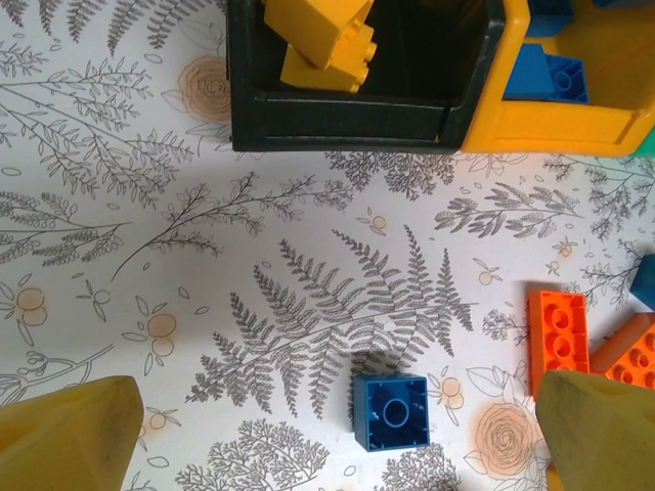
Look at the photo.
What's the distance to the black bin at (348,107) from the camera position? Its depth is about 18.9 cm.
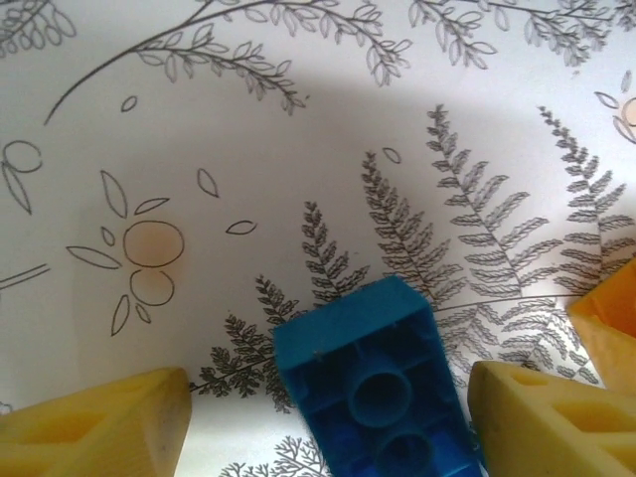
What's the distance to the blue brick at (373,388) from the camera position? Its depth is about 7.8 cm.
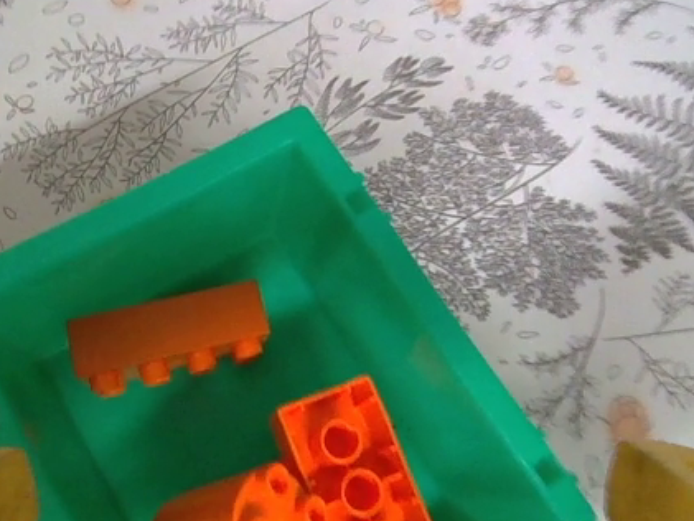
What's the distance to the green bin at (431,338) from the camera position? Its depth is about 17.9 cm.
